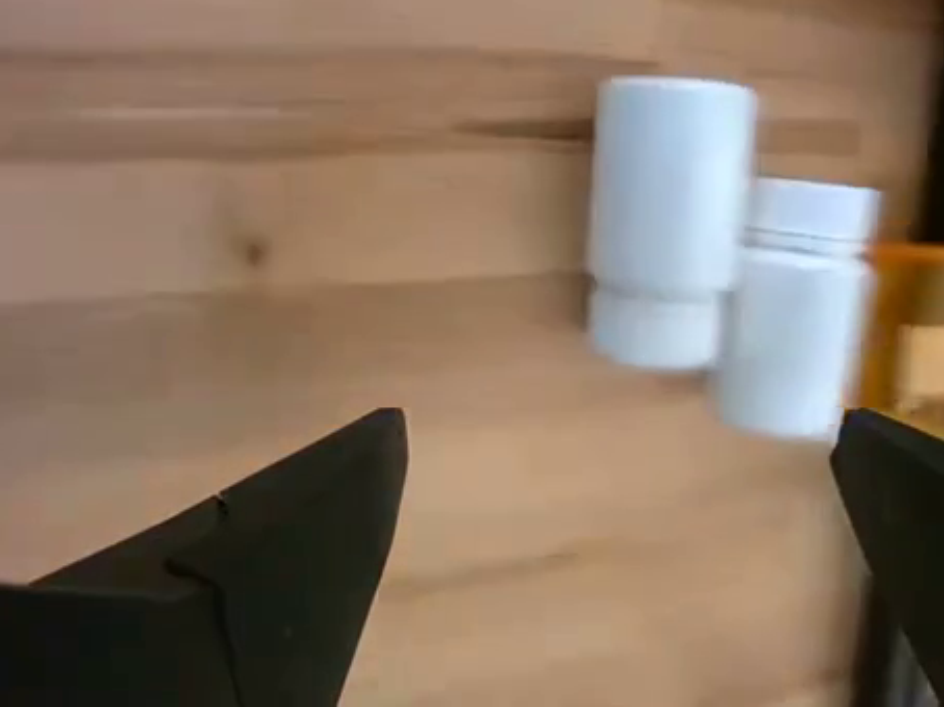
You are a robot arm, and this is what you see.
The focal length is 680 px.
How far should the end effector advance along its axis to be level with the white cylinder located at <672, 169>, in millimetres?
About 86 millimetres
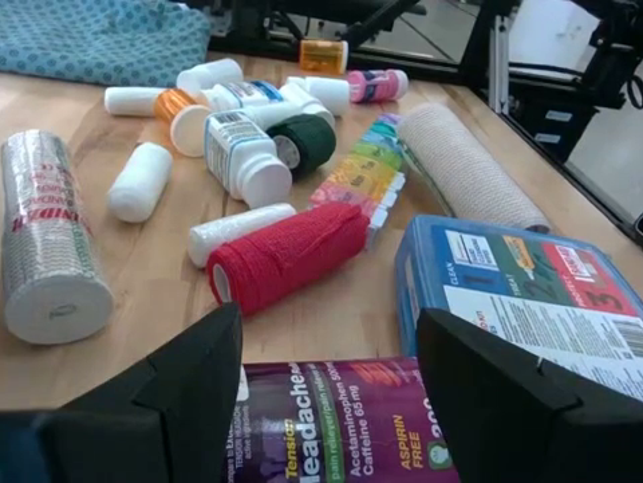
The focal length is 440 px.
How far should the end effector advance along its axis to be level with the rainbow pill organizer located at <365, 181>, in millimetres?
About 250 millimetres
